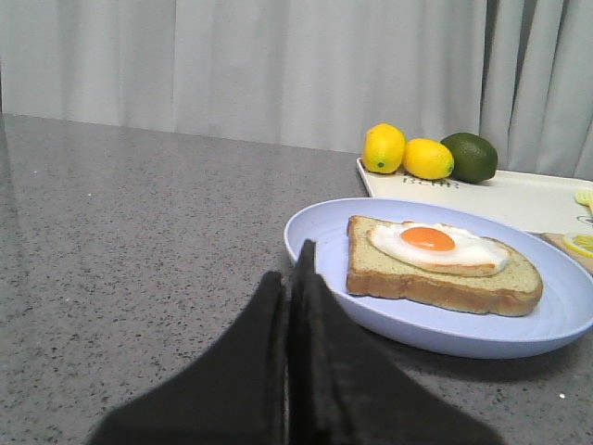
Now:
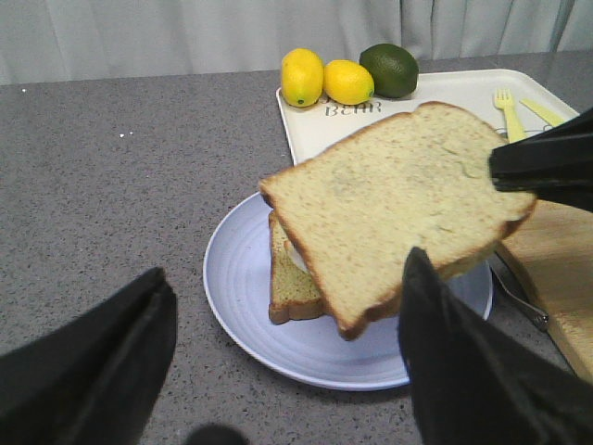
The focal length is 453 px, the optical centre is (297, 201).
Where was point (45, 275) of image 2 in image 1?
[124, 230]
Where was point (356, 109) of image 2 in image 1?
[433, 183]
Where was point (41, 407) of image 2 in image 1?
on the gripper
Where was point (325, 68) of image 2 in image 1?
[407, 144]
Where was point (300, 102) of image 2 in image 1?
[380, 165]
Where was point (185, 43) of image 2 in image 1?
[280, 116]
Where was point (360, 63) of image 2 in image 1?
[442, 144]
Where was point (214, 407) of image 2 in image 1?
hidden
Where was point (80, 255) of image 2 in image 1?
[159, 224]
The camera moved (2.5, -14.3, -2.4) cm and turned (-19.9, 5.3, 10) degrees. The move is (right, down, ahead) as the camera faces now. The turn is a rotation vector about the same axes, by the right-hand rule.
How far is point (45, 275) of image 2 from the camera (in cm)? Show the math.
In image 1: (124, 230)
Lens distortion: small
Corrected for the turn = (124, 230) rotated by (19.9, -5.3, -10) degrees = (62, 104)
Parallax in y = 104 - 275 = -171 px
Pixels from centre = 104 - 201 = -97 px
Depth = (focal length * move down - pixels from centre * move ahead) / parallax = (453 * (-14.3) - (-97) * (-2.4)) / (-171) = (-6477.9 - 232.8) / (-171) = -6710.7 / (-171) = 39.2 cm
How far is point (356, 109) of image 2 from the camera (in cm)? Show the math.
In image 1: (433, 183)
Lens distortion: small
Corrected for the turn = (433, 183) rotated by (19.9, -5.3, -10) degrees = (378, -3)
Parallax in y = -3 - 109 = -112 px
Pixels from centre = -3 - 201 = -204 px
Depth = (focal length * move down - pixels from centre * move ahead) / parallax = (453 * (-14.3) - (-204) * (-2.4)) / (-112) = (-6477.9 - 489.6) / (-112) = -6967.5 / (-112) = 62.2 cm
